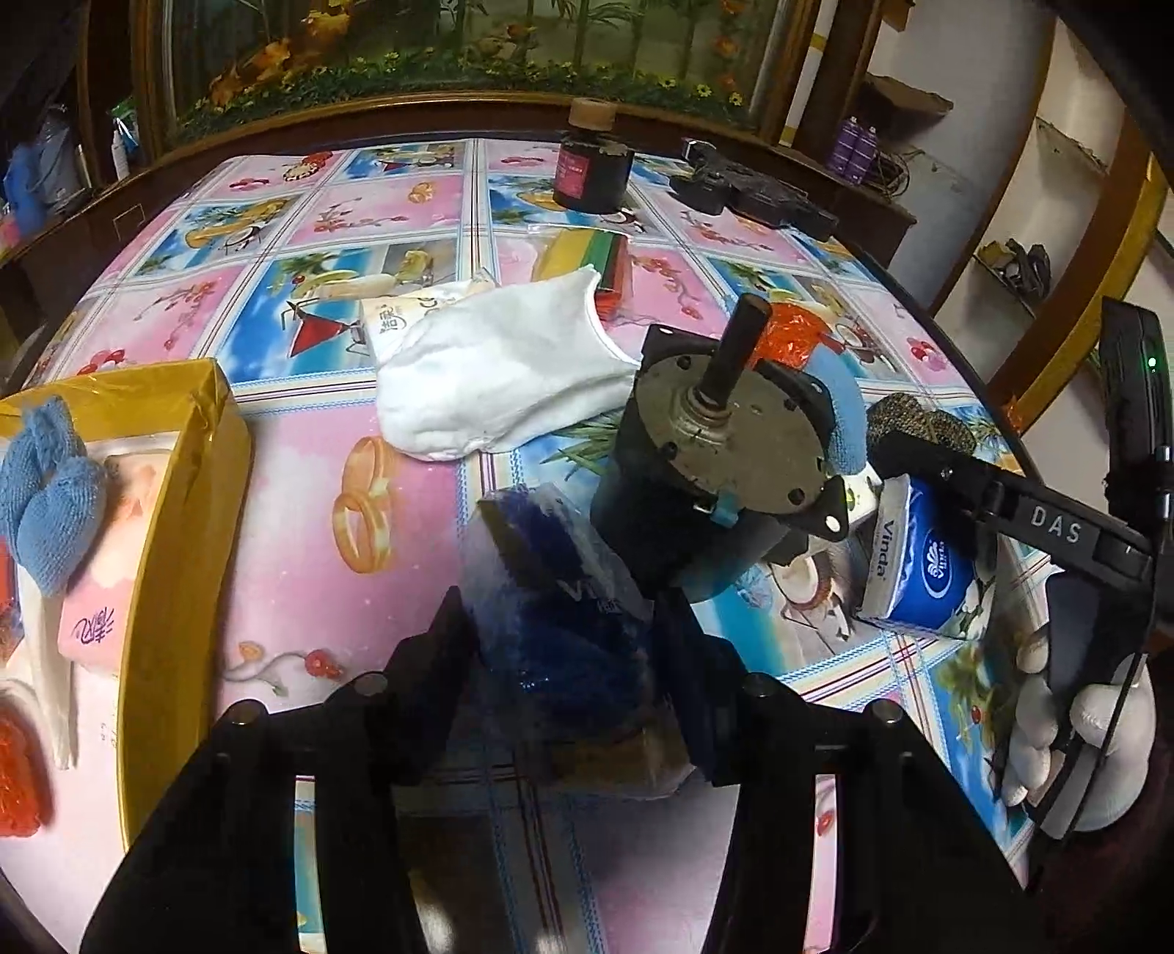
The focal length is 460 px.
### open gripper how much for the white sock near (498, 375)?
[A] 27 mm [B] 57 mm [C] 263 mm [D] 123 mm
[B]

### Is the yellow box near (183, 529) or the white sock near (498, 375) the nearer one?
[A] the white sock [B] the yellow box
[B]

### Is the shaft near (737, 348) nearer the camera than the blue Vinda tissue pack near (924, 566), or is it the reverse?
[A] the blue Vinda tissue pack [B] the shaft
[B]

